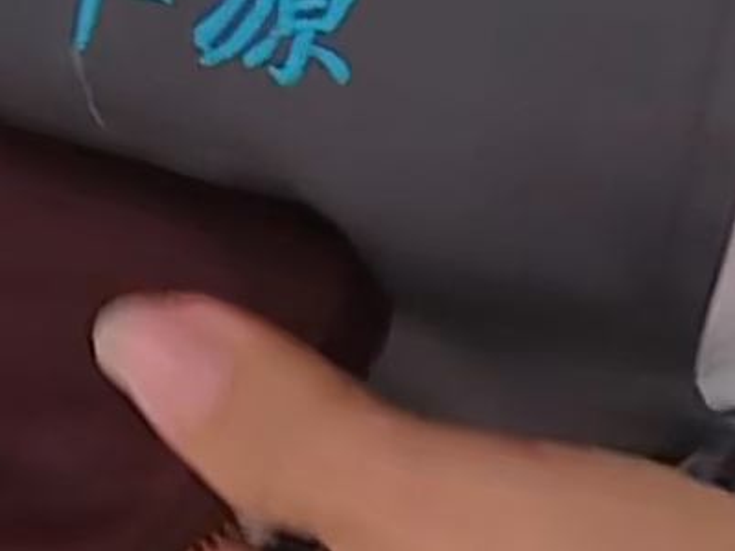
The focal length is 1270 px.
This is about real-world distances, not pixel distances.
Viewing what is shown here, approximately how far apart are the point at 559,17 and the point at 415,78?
1.7 centimetres

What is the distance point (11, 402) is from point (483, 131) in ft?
0.242

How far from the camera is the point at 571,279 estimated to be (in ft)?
0.525

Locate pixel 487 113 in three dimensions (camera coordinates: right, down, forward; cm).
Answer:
(1.3, -1.8, 14.4)

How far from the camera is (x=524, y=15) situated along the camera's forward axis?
0.138 metres

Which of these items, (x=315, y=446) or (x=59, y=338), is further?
(x=59, y=338)

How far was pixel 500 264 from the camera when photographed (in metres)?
0.161

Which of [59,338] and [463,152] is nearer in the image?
[463,152]

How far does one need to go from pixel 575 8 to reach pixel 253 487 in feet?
0.218

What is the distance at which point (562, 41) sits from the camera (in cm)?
13.8

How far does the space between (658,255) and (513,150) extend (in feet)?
0.076

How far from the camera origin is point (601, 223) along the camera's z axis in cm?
15.2

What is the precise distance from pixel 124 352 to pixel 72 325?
0.013 metres

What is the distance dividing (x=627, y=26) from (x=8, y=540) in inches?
3.93

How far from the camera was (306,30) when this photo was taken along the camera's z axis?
14.2cm

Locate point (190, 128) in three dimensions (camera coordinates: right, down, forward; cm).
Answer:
(-2.1, -1.7, 15.2)

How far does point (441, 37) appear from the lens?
0.461ft

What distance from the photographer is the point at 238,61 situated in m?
0.145

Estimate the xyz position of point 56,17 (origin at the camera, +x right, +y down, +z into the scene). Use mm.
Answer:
(-36, -29, 148)

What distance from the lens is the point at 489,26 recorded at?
0.139 m

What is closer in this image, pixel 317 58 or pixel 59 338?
pixel 317 58
